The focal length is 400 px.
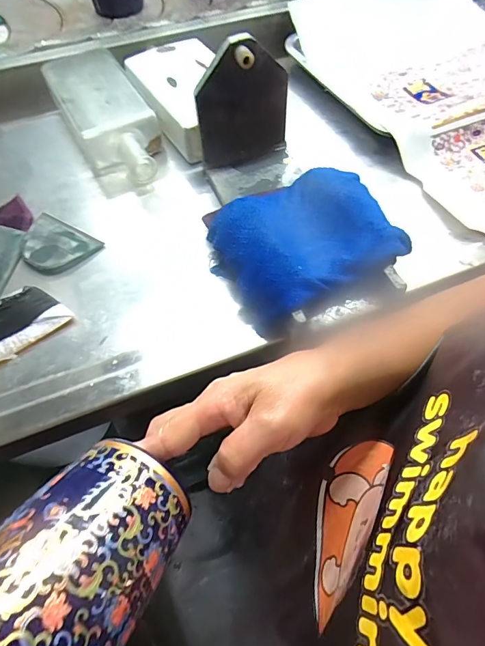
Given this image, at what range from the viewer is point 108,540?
0.189 metres

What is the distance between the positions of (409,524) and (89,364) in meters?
0.274

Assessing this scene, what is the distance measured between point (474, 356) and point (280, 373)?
10.7cm

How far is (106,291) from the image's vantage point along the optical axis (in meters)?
0.390

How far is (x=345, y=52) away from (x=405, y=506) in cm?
89.7

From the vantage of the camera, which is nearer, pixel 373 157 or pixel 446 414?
pixel 446 414

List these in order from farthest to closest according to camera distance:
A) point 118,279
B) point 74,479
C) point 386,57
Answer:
point 386,57, point 118,279, point 74,479

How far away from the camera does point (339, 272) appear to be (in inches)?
13.67

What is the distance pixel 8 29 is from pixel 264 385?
0.696m

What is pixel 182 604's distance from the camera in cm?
32.5

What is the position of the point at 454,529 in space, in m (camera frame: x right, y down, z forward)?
(0.074, 0.072, 0.142)

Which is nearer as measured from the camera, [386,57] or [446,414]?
[446,414]

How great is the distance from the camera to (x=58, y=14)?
0.614m

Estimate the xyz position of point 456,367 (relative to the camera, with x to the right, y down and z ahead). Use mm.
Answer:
(123, 25, 232)

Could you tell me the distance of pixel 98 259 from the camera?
1.344ft

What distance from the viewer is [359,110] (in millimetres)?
497

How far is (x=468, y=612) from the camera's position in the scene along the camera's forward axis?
0.134 meters

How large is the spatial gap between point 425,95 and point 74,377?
53.3cm

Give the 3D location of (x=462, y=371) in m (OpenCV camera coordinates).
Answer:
(0.121, 0.027, 0.223)

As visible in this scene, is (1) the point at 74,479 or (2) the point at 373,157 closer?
(1) the point at 74,479

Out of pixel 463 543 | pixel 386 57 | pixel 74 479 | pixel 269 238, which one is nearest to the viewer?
pixel 463 543

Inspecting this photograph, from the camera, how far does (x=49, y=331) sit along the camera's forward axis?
365 mm

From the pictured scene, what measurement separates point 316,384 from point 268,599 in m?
0.184
